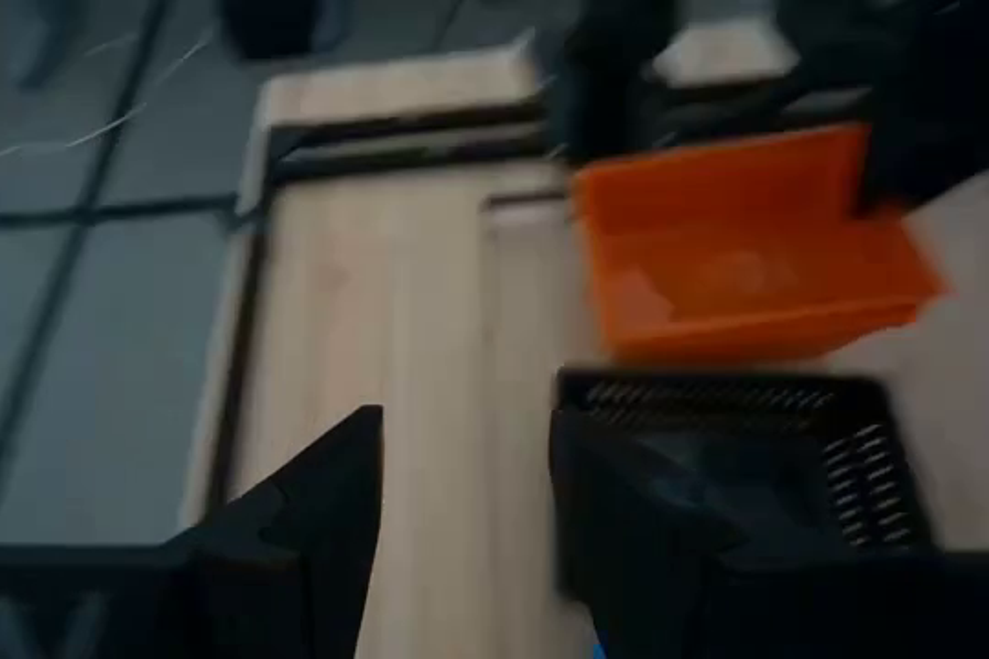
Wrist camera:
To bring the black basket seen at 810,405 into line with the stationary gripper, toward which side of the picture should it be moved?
Left
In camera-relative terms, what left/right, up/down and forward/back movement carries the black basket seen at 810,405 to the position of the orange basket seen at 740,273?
0.4 cm to the left, 7.2 cm up, 5.8 cm forward
